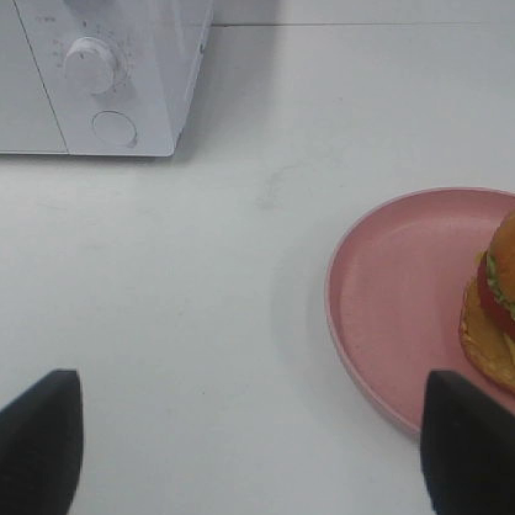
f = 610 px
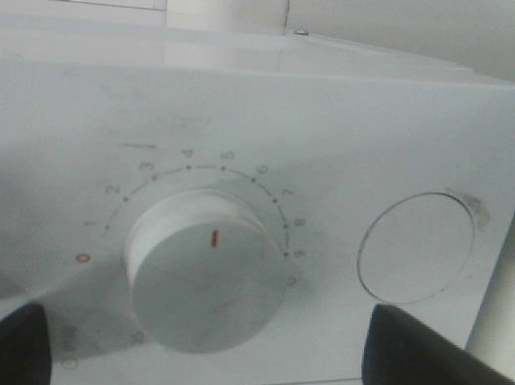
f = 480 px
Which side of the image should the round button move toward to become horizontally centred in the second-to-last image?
right
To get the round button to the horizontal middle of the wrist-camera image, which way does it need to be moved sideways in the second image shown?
left
